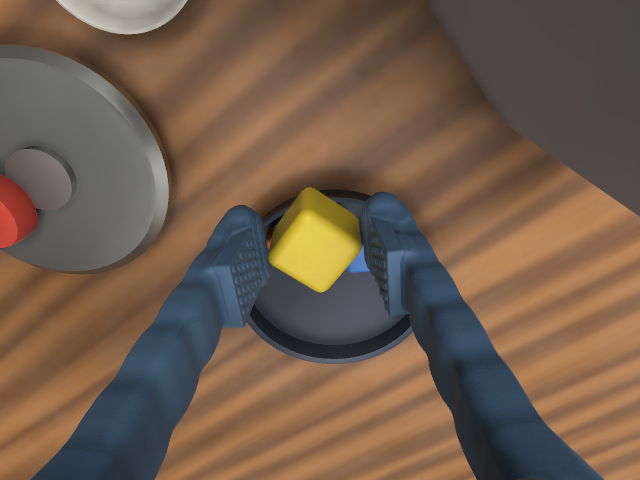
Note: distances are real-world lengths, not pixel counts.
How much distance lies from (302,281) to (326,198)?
35 millimetres

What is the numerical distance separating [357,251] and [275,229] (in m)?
0.038

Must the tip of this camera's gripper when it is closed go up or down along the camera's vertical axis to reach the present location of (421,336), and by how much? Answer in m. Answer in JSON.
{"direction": "down", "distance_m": 0.028}

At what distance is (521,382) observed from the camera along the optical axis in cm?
47.5

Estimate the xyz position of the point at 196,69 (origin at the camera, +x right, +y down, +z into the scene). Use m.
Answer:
(-0.093, -0.128, 0.332)

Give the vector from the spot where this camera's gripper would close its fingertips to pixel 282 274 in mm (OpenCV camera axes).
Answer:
(-33, 33, 235)

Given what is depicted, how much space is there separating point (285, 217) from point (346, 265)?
0.032 meters

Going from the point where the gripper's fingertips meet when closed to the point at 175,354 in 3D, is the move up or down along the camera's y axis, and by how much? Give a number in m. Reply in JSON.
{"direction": "down", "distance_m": 0.030}

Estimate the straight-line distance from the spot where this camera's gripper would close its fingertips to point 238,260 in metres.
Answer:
0.039

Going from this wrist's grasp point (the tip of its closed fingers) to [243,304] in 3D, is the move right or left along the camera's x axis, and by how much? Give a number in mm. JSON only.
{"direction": "left", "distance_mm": 24}

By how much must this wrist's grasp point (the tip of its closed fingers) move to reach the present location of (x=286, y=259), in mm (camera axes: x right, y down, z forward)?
(-10, 8, -11)

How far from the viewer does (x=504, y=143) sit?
0.354 meters

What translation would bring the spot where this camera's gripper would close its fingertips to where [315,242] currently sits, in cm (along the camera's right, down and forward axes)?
(0.0, 0.2, -1.5)

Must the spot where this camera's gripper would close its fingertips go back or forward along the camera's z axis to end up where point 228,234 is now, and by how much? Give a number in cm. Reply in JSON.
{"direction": "back", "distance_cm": 1.8}

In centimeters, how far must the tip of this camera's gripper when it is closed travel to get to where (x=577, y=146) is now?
13.1

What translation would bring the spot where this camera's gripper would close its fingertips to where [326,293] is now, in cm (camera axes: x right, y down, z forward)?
(0.8, 5.2, 24.4)

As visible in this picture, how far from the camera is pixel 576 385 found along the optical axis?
1.560 ft

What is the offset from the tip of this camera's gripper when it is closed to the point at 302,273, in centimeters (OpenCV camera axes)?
(-0.5, 1.4, -0.8)

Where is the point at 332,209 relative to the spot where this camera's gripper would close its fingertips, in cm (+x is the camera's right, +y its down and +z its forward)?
(0.7, -1.1, -0.5)

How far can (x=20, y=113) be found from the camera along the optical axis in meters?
0.326
